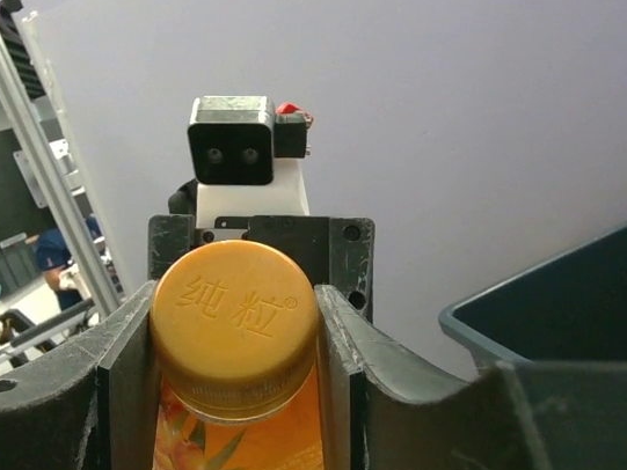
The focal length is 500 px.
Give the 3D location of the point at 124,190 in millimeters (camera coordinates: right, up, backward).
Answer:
(-315, 74, -809)

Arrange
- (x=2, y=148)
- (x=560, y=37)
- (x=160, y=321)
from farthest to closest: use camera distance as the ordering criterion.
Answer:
(x=2, y=148)
(x=560, y=37)
(x=160, y=321)

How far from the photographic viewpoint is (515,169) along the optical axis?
79.2cm

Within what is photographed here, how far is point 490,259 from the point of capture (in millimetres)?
820

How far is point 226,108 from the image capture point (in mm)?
246

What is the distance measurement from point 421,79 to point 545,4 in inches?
7.74

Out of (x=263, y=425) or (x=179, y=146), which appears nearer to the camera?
(x=263, y=425)

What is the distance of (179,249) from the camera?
23.4 centimetres

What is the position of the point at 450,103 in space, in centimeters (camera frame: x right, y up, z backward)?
(20.2, 19.7, -77.4)

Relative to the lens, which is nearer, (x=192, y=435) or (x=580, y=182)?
(x=192, y=435)

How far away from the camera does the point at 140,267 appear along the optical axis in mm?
836

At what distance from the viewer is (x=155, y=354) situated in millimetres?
114

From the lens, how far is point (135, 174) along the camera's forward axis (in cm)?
80.3

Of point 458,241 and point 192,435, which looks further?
point 458,241

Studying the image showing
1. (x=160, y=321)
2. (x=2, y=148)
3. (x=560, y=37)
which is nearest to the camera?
(x=160, y=321)

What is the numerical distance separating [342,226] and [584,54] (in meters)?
0.689

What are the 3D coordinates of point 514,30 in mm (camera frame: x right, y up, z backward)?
(287, 296, -753)

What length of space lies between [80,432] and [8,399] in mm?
13

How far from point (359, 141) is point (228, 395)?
0.705 m

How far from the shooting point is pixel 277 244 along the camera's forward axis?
0.244 m

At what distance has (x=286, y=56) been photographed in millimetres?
765

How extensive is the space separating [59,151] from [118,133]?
0.100 metres
